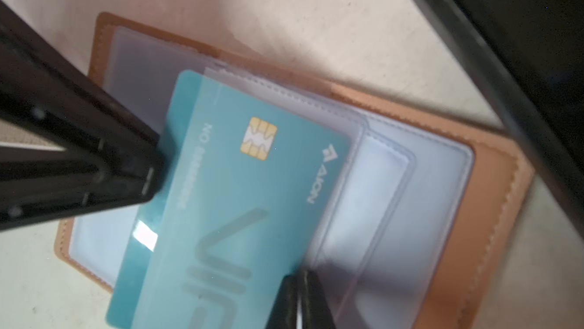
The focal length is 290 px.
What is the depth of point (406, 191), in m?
0.086
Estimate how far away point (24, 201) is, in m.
0.073
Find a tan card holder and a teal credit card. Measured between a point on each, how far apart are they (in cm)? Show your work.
Tan card holder: pixel (501, 174), depth ≈ 8.2 cm
Teal credit card: pixel (224, 229), depth ≈ 9.1 cm
Offset in the image plane ≈ 8.1 cm
Depth offset = 9.1 − 8.2 = 0.9 cm
Straight-line distance = √(offset in the image plane² + depth offset²) = √(8.1² + 0.9²) = 8.1 cm
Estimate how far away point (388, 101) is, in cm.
9.0
